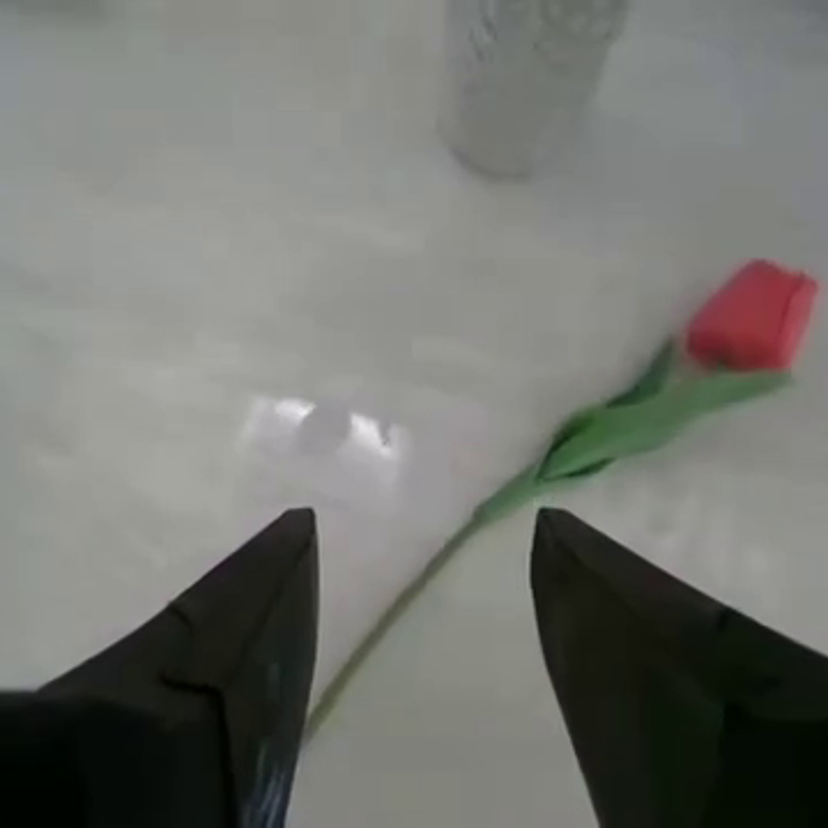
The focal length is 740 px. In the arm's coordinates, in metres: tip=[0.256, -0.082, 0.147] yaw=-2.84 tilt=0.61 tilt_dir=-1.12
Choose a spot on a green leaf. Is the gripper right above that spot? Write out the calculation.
Green leaf: pixel (629, 428)
Going straight down, the gripper lands at: (433, 577)
Offset right in the image: about 0.065 m
Offset up in the image: about 0.049 m
Image right, in the arm's axes = (cos(yaw), sin(yaw)) = (cos(-2.84), sin(-2.84)) = (-0.955, -0.297)
Image up, in the arm's axes = (-sin(yaw), cos(yaw)) = (0.297, -0.955)
Move = offset right * image right + offset up * image up = 0.065 * (-0.955, -0.297) + 0.049 * (0.297, -0.955) = (-0.048, -0.066) m
Goal = tip + move = (0.256, -0.082) + (-0.048, -0.066) = (0.208, -0.148) m
Length of the move = sqrt((-0.048)^2 + (-0.066)^2) = 0.082 m
Lined up (within 0.02 m)? 0.082 >= 0.02, so no
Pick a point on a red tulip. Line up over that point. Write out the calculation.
Red tulip: pixel (746, 332)
Going straight down, the gripper lands at: (433, 577)
Offset right in the image: about 0.104 m
Offset up in the image: about 0.079 m
Image right, in the arm's axes = (cos(yaw), sin(yaw)) = (cos(-2.84), sin(-2.84)) = (-0.955, -0.297)
Image up, in the arm's axes = (-sin(yaw), cos(yaw)) = (0.297, -0.955)
Move = offset right * image right + offset up * image up = 0.104 * (-0.955, -0.297) + 0.079 * (0.297, -0.955) = (-0.076, -0.106) m
Goal = tip + move = (0.256, -0.082) + (-0.076, -0.106) = (0.180, -0.188) m
Length of the move = sqrt((-0.076)^2 + (-0.106)^2) = 0.130 m
Lined up already (within 0.02 m)? 0.130 >= 0.02, so no
